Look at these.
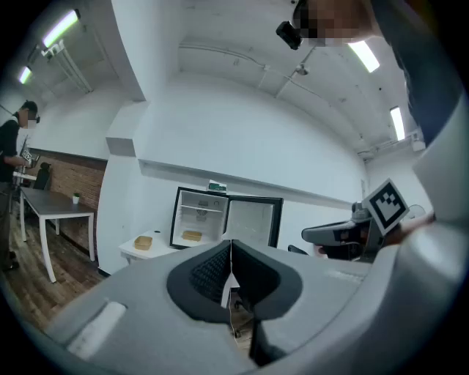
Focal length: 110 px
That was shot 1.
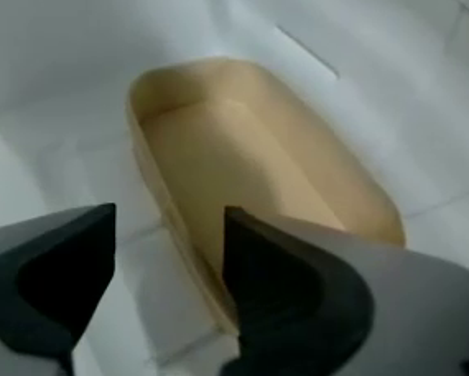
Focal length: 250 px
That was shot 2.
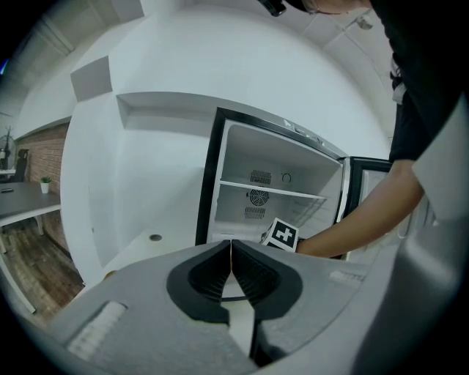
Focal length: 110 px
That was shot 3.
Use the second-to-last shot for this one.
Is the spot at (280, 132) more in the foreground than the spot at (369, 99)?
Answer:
nope
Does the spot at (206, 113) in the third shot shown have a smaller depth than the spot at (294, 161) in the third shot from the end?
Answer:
yep
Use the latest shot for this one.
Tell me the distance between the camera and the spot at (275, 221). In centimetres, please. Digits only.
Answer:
24.1
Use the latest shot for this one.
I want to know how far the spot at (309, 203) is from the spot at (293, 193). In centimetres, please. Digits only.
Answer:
17.3
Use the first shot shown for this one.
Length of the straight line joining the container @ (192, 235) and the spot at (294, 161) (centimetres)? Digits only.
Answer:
155.7
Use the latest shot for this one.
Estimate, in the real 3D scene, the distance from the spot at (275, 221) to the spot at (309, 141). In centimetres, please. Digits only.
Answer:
21.3
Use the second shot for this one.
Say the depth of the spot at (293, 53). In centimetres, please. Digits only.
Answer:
15.9
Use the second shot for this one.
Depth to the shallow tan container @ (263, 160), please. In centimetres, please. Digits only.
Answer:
17.5
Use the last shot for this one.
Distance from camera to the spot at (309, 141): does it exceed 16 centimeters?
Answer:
yep
